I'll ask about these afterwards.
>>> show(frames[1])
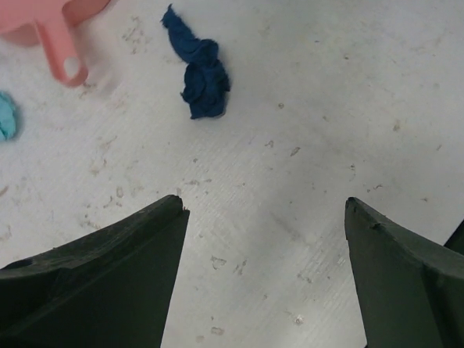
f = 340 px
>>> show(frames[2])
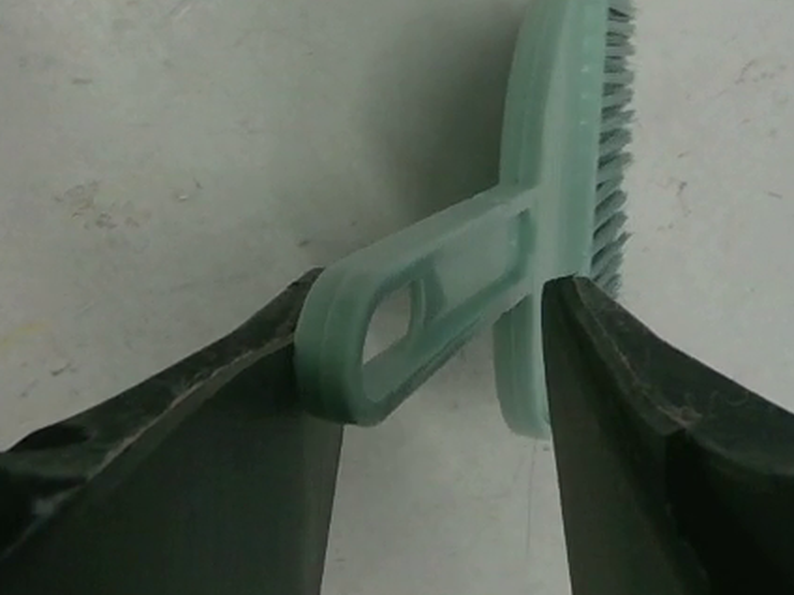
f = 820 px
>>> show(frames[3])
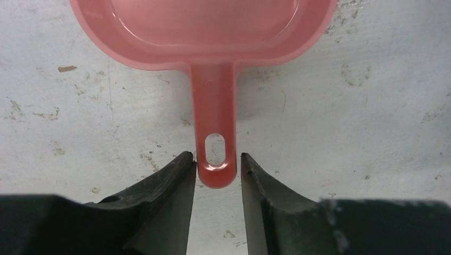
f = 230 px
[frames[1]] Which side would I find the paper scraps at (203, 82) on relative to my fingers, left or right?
left
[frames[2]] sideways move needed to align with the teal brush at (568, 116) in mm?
right 28
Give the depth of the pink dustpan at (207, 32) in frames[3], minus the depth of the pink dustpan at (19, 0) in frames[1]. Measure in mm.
-180
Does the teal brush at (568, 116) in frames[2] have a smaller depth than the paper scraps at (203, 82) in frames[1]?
Yes
